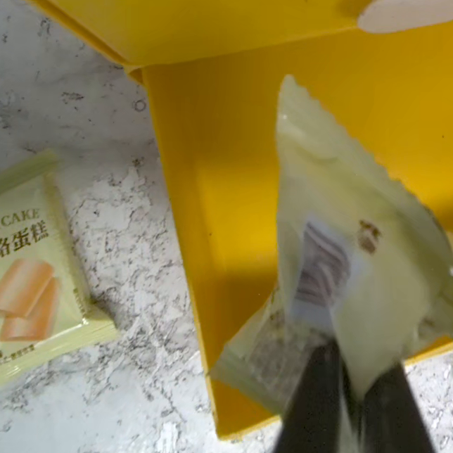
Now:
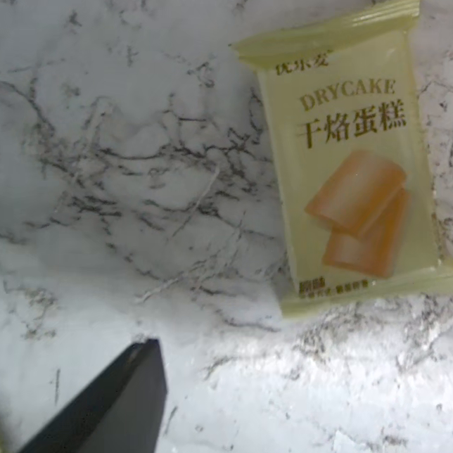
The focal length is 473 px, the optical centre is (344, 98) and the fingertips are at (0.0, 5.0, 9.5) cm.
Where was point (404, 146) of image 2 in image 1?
[49, 250]
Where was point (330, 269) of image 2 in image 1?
[6, 344]
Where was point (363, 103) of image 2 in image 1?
[18, 228]
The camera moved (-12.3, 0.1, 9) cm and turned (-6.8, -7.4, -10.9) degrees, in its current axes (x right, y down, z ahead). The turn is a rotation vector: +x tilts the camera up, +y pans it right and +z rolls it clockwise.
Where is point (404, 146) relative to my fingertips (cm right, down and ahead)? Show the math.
Match in image 1: (49, 250)
Lens distortion: small
With the camera's turn undone = (49, 250) rotated by (6.8, 7.4, 10.9) degrees = (117, 135)
Shift in x = 117 − 404 = -287 px
Pixels from centre = 117 − 344 = -227 px
Depth = (focal length × move right − pixels from centre × move ahead) ÷ shift = (473 × (-12.3) − (-227) × 9) ÷ (-287) = (-5817.9 − (-2043)) ÷ (-287) = -3774.9 ÷ (-287) = 13.2 cm
Right of the camera = (x − centre x) × depth ÷ focal length = (404 − 344) × 13.2 ÷ 473 = 1.7 cm
Down from the camera = (y − centre y) × depth ÷ focal length = (146 − 98) × 13.2 ÷ 473 = 1.3 cm
Offset = (right, down, depth) − fingertips = (1.7, 1.3, 13.2) − (0.0, 5.0, 9.5) = (1.7, -3.7, 3.7) cm
Is that point where the fingertips would close? no
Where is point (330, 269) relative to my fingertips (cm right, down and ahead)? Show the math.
Match in image 1: (6, 344)
Lens distortion: small
With the camera's turn undone = (6, 344) rotated by (6.8, 7.4, 10.9) degrees = (73, 207)
Shift in x = 73 − 330 = -257 px
Pixels from centre = 73 − 344 = -271 px
Depth = (focal length × move right − pixels from centre × move ahead) ÷ shift = (473 × (-12.3) − (-271) × 9) ÷ (-257) = (-5817.9 − (-2439)) ÷ (-257) = -3378.9 ÷ (-257) = 13.1 cm
Right of the camera ≈ -0.4 cm
Down from the camera ≈ 4.5 cm
Offset = (right, down, depth) − fingertips = (-0.4, 4.5, 13.1) − (0.0, 5.0, 9.5) = (-0.4, -0.5, 3.6) cm
Is that point where the fingertips would close? no
